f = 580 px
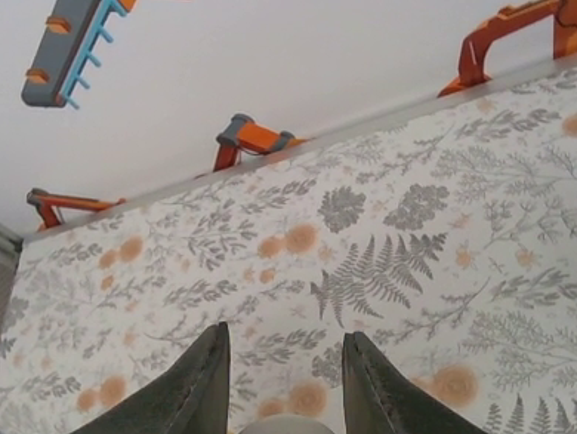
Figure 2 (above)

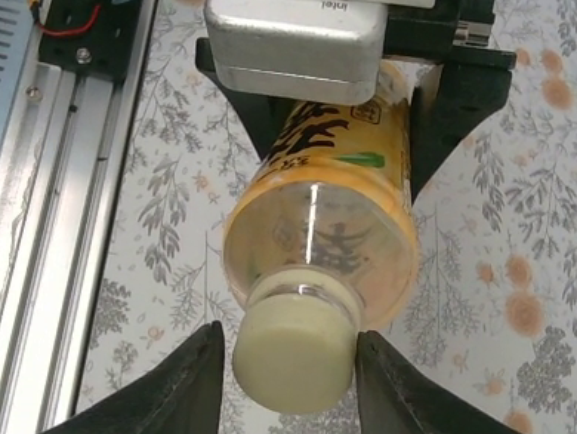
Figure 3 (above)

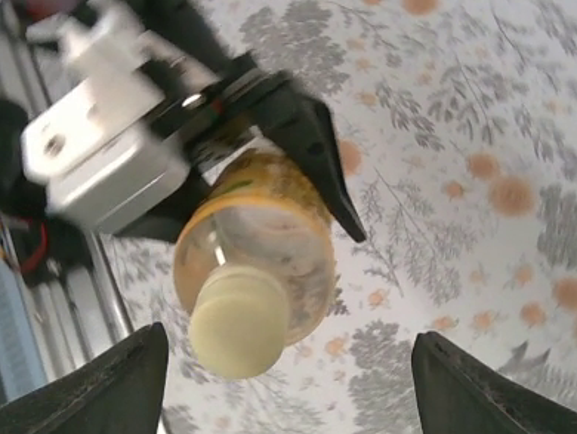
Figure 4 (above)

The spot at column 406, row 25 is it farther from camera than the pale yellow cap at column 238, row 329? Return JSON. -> {"estimate": true}
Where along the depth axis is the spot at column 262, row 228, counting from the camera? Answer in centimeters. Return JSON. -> {"estimate_cm": 20.8}
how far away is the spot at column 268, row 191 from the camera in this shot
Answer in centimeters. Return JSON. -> {"estimate_cm": 22.1}
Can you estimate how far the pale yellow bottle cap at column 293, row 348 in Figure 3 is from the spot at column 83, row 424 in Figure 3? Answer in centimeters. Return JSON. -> {"estimate_cm": 6.0}
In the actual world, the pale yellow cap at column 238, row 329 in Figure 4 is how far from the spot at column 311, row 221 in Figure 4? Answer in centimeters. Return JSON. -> {"estimate_cm": 5.8}
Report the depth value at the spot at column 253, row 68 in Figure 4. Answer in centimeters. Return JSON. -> {"estimate_cm": 23.8}
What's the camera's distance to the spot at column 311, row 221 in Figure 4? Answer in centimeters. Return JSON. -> {"estimate_cm": 21.5}
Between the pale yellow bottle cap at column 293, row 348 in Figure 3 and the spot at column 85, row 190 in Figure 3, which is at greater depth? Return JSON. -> {"estimate": "spot at column 85, row 190 in Figure 3"}
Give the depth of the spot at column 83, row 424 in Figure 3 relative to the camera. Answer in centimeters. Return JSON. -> {"estimate_cm": 8.4}
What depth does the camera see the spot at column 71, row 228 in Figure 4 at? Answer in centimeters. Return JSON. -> {"estimate_cm": 60.4}
